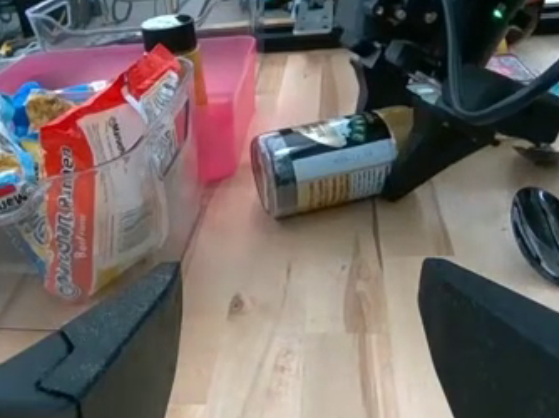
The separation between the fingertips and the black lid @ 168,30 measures 37 cm.
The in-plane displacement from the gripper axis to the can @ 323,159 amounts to 4 cm to the right and 5 cm down.
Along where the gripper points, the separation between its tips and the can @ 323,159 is 26 cm.
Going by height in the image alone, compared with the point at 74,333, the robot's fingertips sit higher.
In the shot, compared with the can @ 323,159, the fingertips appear lower.
